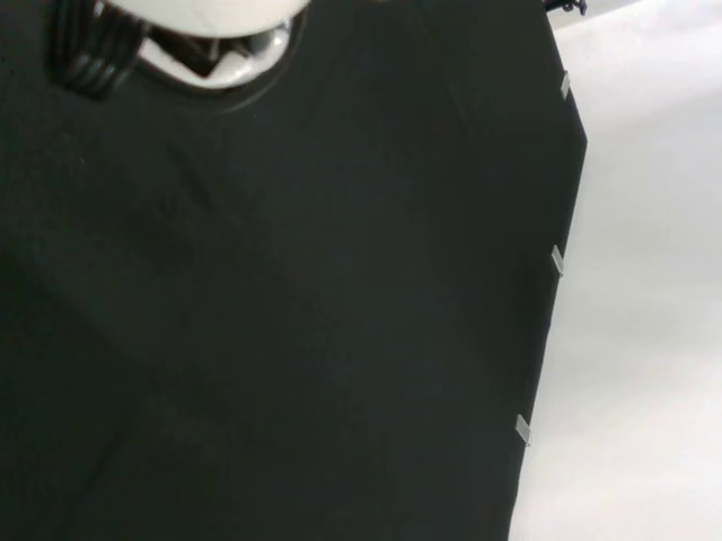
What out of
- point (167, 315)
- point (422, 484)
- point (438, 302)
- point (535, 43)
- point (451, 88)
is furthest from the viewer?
point (535, 43)

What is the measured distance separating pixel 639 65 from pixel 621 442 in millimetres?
636

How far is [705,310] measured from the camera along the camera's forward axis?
2.566 feet

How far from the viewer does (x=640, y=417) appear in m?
0.744

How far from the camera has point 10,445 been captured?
0.980 ft

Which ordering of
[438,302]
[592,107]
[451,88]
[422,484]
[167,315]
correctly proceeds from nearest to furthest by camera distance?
[167,315] → [422,484] → [438,302] → [451,88] → [592,107]

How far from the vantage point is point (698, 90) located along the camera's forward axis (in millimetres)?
1001

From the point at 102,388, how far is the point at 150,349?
33 millimetres

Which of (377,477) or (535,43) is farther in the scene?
(535,43)

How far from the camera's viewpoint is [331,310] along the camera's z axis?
1.629ft

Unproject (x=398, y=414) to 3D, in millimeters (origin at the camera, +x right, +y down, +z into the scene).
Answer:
(28, 117, 564)

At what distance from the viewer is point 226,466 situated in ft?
1.321

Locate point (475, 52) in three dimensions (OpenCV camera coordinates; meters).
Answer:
(0.119, -0.235, 0.742)

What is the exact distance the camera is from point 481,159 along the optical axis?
2.413ft

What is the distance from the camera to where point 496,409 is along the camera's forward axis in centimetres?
72.9

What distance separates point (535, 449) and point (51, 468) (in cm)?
58.9

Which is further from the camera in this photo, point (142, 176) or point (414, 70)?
point (414, 70)

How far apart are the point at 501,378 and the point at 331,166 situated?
0.352 metres

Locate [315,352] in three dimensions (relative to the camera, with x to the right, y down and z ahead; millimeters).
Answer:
(-34, 56, 477)

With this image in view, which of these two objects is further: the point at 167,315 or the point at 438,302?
the point at 438,302

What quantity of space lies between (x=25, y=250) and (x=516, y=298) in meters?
0.588

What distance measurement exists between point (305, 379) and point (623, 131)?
76.9 cm

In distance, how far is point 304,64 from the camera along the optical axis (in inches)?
19.19
